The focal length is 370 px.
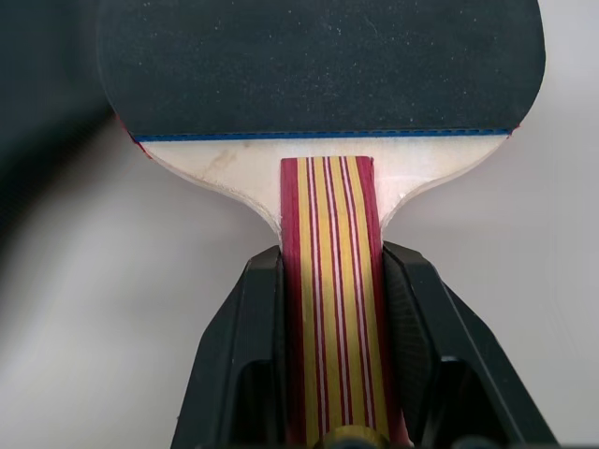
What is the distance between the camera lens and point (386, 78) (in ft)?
0.364

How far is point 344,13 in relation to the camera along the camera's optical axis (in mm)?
113

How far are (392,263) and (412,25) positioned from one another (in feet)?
0.261

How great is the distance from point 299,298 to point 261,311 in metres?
0.017

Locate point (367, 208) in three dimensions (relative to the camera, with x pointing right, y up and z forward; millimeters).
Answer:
(19, 4, 92)

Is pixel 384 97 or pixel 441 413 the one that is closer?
pixel 441 413

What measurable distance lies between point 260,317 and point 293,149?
57 mm

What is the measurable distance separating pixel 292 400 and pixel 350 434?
1.4 cm

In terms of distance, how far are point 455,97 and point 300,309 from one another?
0.259 feet

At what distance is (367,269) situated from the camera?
3.26 inches

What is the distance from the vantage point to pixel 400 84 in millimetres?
111

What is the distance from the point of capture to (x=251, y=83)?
0.364ft

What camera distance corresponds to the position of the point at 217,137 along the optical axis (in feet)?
0.353

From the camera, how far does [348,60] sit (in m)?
0.112

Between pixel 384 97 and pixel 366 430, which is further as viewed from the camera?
pixel 384 97

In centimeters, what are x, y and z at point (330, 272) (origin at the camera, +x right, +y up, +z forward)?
(0.9, -1.1, 8.2)

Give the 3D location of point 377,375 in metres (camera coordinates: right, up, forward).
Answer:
(0.017, -0.031, 0.075)

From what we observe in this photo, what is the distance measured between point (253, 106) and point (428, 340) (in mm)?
81

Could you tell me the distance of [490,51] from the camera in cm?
11.2

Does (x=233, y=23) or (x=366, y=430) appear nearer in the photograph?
(x=366, y=430)

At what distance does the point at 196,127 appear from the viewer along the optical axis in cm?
10.8
